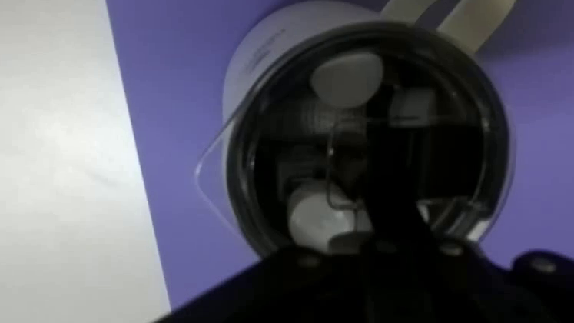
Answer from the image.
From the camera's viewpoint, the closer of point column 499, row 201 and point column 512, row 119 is point column 499, row 201.
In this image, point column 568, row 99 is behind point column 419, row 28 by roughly 114 mm.
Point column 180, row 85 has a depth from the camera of 249 mm.
